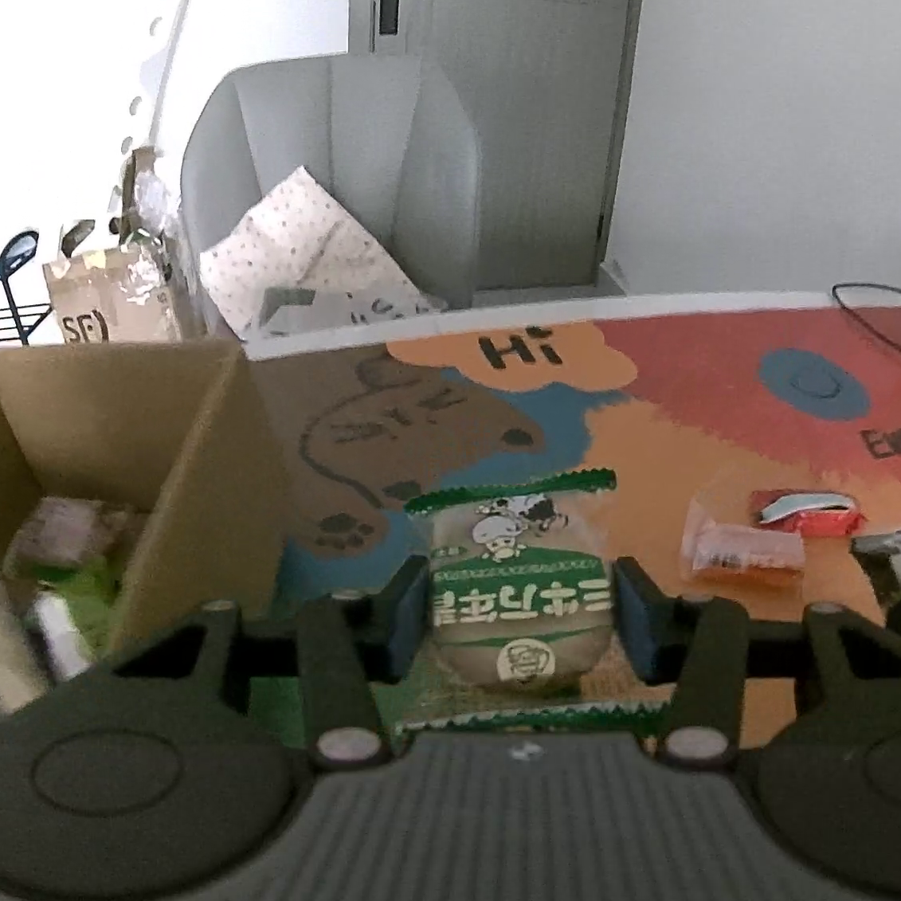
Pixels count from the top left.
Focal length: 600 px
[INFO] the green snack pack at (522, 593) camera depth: 0.136 meters
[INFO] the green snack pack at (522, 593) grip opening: 0.043 meters
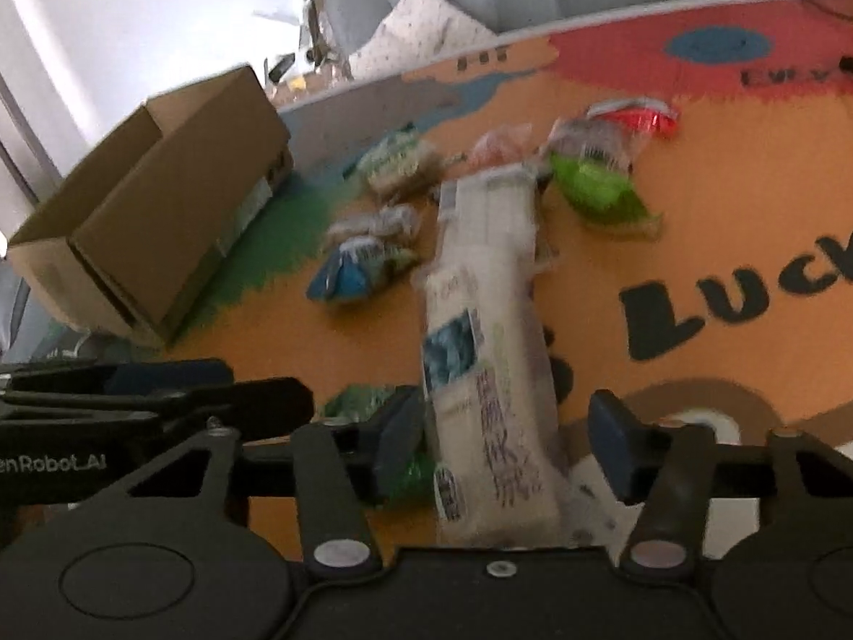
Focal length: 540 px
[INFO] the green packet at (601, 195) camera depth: 0.245 meters
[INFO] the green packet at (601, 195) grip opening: 0.028 meters
